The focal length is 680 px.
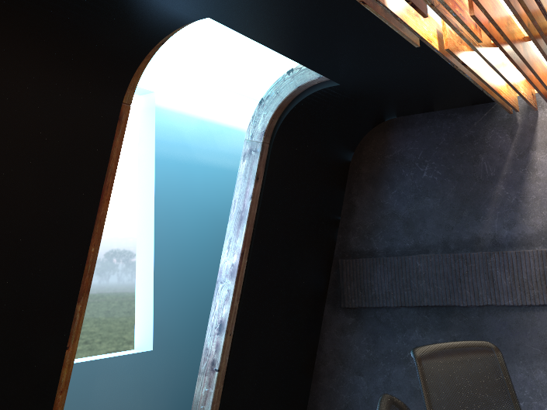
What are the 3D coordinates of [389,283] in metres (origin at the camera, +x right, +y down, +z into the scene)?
(1.09, 0.71, 6.57)

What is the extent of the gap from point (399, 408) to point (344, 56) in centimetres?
284

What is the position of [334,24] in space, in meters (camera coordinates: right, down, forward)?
(0.36, -1.06, 3.93)

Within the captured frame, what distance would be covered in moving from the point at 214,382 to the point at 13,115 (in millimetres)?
2898

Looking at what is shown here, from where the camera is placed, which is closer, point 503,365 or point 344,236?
point 503,365

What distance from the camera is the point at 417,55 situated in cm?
459

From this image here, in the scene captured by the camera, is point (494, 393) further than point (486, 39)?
No

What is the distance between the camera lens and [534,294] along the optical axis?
19.4 feet

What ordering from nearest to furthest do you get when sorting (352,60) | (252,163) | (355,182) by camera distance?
1. (352,60)
2. (252,163)
3. (355,182)

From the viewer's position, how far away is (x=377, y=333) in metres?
6.63

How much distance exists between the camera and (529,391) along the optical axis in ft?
19.5

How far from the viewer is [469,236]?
6239 millimetres

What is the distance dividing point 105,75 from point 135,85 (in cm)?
30

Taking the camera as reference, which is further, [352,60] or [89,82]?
[352,60]

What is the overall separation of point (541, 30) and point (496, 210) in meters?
2.57

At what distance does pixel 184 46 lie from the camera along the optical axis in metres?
5.79

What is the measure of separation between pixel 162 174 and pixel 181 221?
1.61 feet

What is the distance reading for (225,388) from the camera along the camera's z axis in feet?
18.4

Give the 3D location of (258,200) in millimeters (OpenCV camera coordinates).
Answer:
(-119, -42, 5577)

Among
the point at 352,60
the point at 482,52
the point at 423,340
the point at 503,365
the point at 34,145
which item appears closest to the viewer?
the point at 34,145

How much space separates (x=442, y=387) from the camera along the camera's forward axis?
143 inches

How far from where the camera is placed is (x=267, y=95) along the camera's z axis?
5.48 metres

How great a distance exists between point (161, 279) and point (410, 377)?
2.39 m
